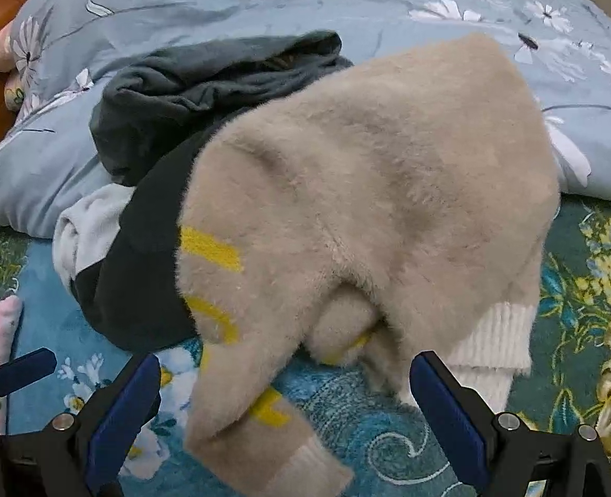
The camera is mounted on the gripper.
Tell me the distance from the camera to pixel (x=460, y=241). Give it in cm. Digits only.
16.2
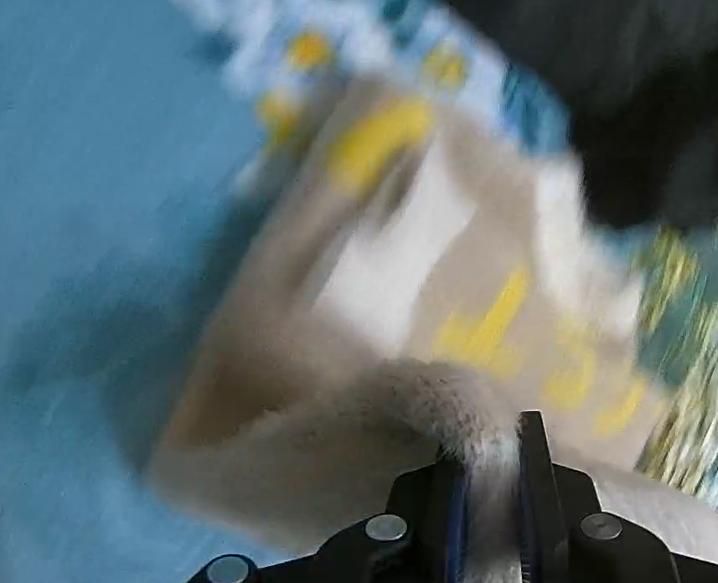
Tell me the distance from the camera to pixel (x=554, y=55). Give it in cm. Digits only.
21.1
